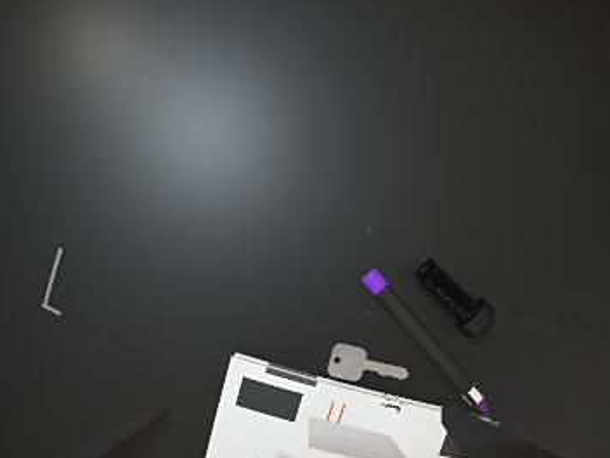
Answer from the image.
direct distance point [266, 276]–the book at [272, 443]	4.1 in.
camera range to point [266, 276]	10.3 in.
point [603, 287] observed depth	10.1 in.
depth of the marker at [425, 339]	9.6 in.
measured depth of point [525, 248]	10.3 in.
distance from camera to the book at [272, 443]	9.2 in.
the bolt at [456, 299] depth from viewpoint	9.4 in.
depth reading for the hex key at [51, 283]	10.2 in.
